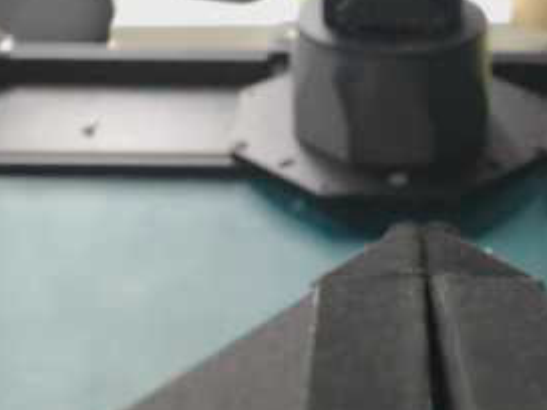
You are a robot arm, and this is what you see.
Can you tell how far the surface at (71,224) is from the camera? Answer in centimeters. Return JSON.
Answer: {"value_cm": 59.7}
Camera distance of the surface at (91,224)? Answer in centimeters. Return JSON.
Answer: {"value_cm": 59.6}
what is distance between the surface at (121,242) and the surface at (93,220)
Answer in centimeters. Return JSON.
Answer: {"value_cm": 2.6}
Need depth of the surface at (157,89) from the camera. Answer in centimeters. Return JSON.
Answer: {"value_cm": 72.5}
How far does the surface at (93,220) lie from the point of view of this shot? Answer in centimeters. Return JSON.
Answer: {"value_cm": 60.0}
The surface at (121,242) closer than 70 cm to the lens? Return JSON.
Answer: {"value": true}
